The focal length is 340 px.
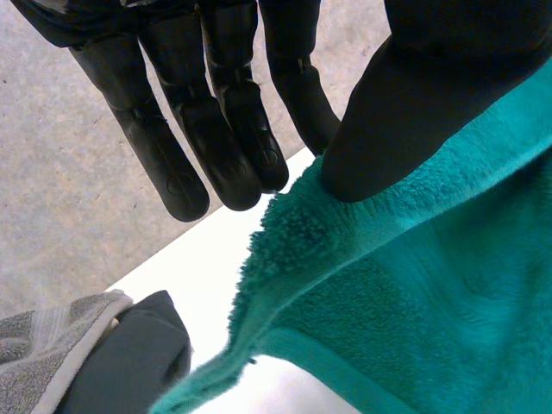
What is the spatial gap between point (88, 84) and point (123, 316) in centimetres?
42.1

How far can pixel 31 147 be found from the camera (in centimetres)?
55.9

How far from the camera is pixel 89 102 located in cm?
58.2

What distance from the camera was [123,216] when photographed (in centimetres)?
63.8

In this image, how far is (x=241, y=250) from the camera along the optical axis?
0.477 m

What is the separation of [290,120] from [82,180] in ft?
1.411

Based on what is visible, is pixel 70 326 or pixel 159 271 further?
pixel 159 271

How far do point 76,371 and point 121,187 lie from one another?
391 millimetres

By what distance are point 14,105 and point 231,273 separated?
1.491 ft

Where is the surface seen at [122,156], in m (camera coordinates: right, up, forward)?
(-0.283, 0.098, 0.620)

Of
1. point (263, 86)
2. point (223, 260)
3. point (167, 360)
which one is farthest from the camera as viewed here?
point (263, 86)

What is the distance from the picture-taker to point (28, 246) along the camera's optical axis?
1.908 feet

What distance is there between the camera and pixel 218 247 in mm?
527

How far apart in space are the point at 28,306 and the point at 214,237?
1.177 ft

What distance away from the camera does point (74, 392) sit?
0.898 ft

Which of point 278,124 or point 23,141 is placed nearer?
point 23,141

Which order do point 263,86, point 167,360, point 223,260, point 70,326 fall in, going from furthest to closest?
point 263,86 → point 223,260 → point 70,326 → point 167,360

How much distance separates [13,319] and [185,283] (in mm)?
196

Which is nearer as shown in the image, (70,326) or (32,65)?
(70,326)

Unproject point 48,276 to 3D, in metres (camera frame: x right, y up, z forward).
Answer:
(-0.410, -0.120, 0.603)

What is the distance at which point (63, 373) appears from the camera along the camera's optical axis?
0.974ft

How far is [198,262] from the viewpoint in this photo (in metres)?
0.521

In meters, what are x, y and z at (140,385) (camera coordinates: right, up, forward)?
(-0.107, -0.137, 0.263)
